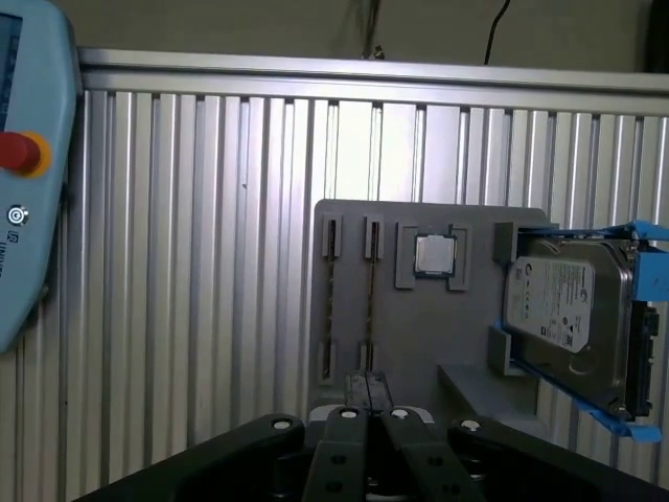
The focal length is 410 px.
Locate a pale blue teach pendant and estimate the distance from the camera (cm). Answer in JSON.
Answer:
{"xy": [26, 157], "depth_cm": 31.3}

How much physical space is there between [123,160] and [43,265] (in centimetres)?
11.0

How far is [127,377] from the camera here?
37.8 centimetres

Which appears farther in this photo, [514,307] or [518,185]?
[518,185]

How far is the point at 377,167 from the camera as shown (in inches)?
14.55

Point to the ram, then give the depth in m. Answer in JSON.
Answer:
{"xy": [371, 304], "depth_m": 0.364}

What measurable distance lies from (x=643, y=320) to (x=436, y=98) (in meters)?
0.240

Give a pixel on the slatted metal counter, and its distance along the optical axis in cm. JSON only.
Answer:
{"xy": [188, 263], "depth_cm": 37.1}

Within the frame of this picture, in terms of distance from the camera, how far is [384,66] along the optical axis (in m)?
0.365

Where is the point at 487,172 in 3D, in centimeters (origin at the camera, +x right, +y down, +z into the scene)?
(13.7, -7.5, 37.0)

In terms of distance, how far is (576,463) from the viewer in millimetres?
86

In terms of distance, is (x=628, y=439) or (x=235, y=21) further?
(x=235, y=21)

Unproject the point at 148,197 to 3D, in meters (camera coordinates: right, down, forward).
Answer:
(-0.167, -0.052, 0.370)

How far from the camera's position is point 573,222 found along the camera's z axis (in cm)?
37.3

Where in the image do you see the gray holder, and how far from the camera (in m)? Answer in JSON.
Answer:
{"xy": [470, 314], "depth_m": 0.369}

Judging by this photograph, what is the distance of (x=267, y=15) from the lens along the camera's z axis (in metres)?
0.847

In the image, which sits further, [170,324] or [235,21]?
[235,21]

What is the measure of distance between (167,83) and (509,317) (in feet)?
1.191

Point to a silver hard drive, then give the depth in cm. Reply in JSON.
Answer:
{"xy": [564, 304], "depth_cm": 27.5}

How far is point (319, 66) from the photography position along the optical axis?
1.198ft

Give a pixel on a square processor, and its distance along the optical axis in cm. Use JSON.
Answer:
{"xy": [435, 254], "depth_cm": 35.5}

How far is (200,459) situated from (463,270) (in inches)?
12.12

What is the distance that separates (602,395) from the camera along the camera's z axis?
23.7cm
